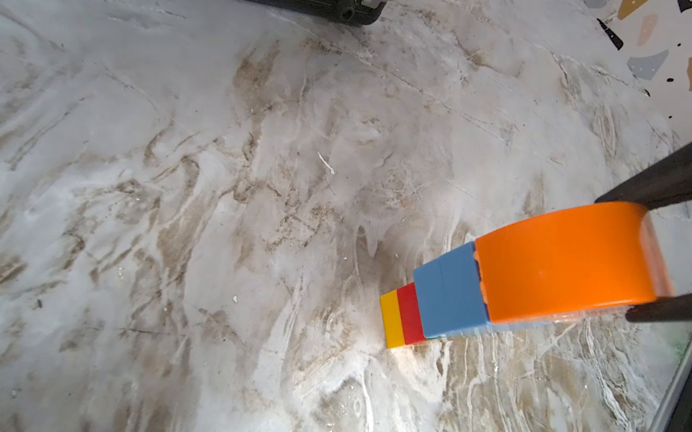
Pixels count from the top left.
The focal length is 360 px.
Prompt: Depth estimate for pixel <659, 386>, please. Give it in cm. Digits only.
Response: 33.2

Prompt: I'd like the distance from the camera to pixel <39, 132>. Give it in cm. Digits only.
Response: 17.9

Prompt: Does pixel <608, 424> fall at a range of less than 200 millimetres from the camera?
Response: no

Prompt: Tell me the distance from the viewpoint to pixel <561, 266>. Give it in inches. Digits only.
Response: 4.9

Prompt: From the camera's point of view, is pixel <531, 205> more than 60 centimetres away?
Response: no

